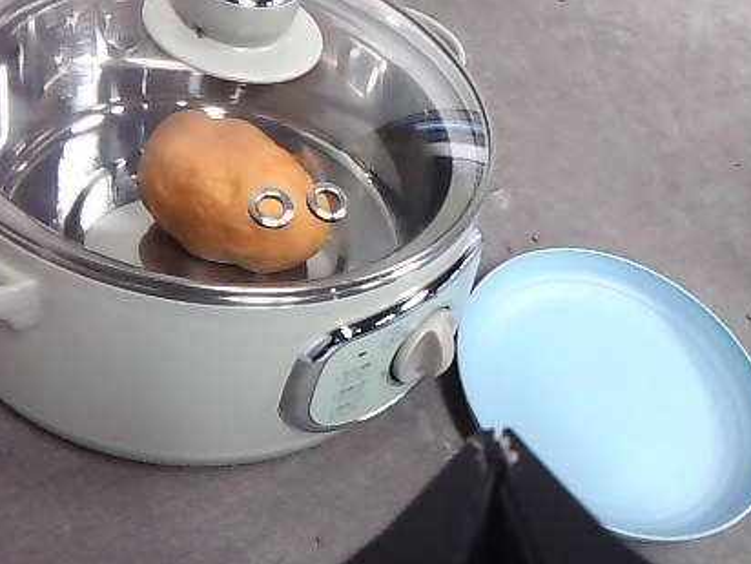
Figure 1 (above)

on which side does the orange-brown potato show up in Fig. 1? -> Left.
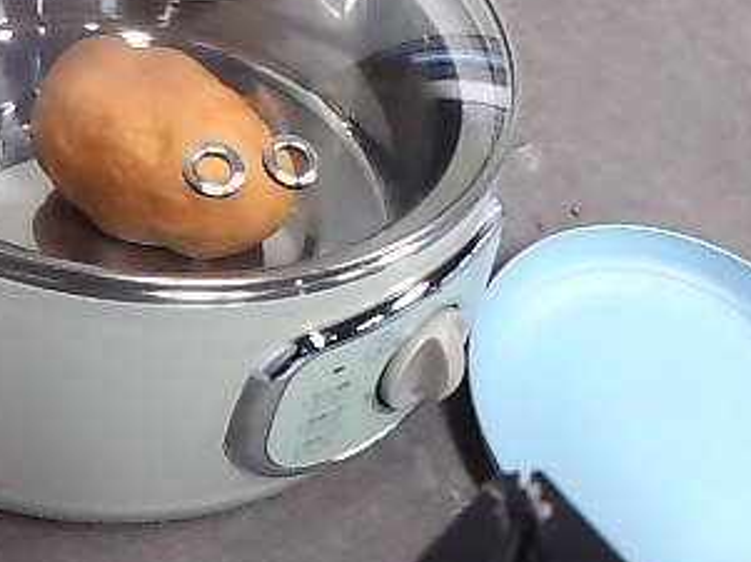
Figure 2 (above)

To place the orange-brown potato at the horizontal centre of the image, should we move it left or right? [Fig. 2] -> Right.
